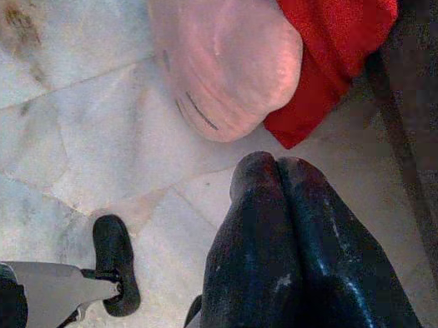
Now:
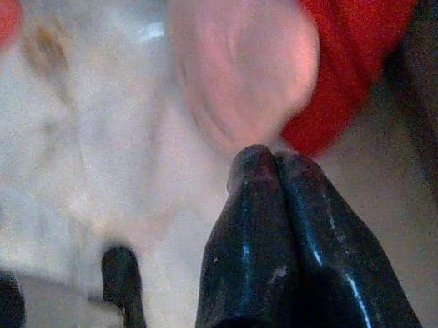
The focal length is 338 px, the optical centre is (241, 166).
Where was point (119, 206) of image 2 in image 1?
[104, 188]
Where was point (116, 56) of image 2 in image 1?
[91, 31]
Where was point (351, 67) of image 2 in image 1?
[332, 69]
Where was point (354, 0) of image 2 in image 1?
[338, 17]
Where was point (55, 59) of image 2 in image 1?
[26, 35]
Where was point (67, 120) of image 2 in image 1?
[43, 100]
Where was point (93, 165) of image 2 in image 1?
[74, 147]
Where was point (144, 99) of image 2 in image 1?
[124, 79]
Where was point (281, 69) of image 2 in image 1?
[265, 72]
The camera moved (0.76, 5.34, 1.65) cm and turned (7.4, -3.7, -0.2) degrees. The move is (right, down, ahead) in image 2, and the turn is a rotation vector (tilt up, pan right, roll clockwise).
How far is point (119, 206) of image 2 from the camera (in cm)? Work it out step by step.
Same point in image 1: (104, 188)
Lens distortion: small
With the camera's turn undone = (104, 188) rotated by (-7.4, 3.7, 0.2) degrees = (127, 231)
Shift in y = 231 - 206 = 25 px
Pixels from centre = 231 - 166 = 65 px
Depth = (focal length * move down - pixels from centre * move ahead) / shift = (338 * 5.34 - 65 * 1.65) / 25 = (1804.92 - 107.25) / 25 = 1697.67 / 25 = 67.9 cm
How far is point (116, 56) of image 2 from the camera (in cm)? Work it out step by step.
Same point in image 1: (91, 31)
Lens distortion: small
With the camera's turn undone = (91, 31) rotated by (-7.4, 3.7, 0.2) degrees = (122, 82)
Shift in y = 82 - 56 = 26 px
Pixels from centre = 82 - 166 = -84 px
Depth = (focal length * move down - pixels from centre * move ahead) / shift = (338 * 5.34 - (-84) * 1.65) / 26 = (1804.92 - (-138.6)) / 26 = 1943.52 / 26 = 74.8 cm
